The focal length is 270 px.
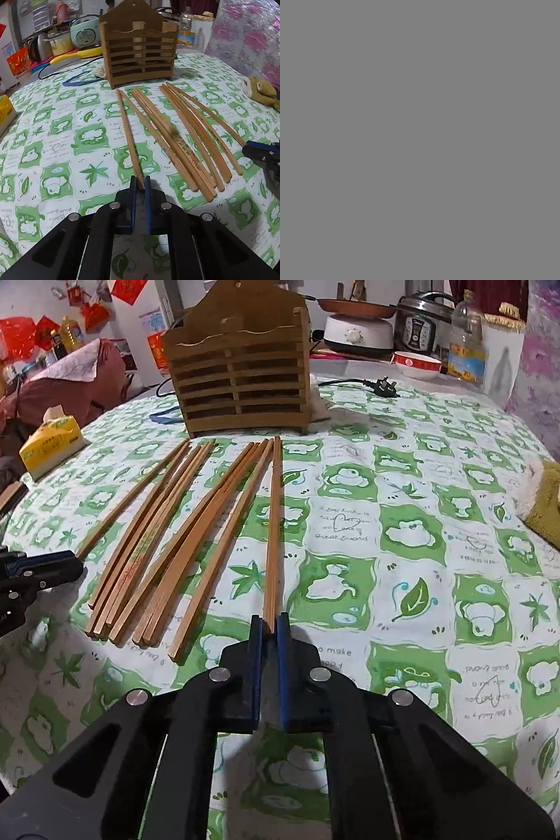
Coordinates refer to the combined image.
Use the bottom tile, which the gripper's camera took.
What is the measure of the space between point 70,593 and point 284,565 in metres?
0.156

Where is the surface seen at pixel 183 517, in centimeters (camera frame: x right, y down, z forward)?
(-7.1, -3.2, 18.5)

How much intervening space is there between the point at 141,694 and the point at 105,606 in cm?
9.6

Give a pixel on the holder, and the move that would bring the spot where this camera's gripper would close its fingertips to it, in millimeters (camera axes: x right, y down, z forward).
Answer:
(239,387), offset (-36, -210, 97)

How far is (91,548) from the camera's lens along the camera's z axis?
0.173 m

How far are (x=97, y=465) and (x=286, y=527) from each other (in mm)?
279

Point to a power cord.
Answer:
(382, 387)

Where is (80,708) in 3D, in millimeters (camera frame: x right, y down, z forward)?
(-107, 82, 96)

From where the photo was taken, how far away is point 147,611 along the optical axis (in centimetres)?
13.5

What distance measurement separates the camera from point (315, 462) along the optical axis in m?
0.211

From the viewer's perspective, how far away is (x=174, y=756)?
4.6cm

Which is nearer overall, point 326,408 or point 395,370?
point 326,408

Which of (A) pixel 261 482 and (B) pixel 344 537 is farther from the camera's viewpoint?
(A) pixel 261 482

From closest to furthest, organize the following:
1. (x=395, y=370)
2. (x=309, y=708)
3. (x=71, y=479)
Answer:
(x=309, y=708), (x=71, y=479), (x=395, y=370)

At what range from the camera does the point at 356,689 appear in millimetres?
73

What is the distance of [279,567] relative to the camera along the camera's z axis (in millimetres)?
148

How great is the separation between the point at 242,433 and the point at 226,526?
147mm

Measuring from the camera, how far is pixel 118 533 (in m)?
0.182

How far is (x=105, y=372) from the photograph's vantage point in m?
1.198
